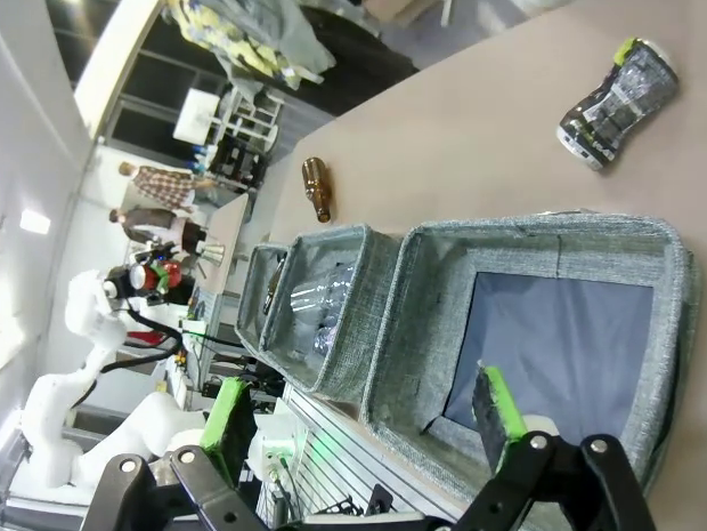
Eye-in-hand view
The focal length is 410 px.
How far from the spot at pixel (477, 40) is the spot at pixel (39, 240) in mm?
around 4528 mm
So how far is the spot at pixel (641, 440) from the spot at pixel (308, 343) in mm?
around 605 mm
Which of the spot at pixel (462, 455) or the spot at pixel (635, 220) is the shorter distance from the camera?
the spot at pixel (635, 220)
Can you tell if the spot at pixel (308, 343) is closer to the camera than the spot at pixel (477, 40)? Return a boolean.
true
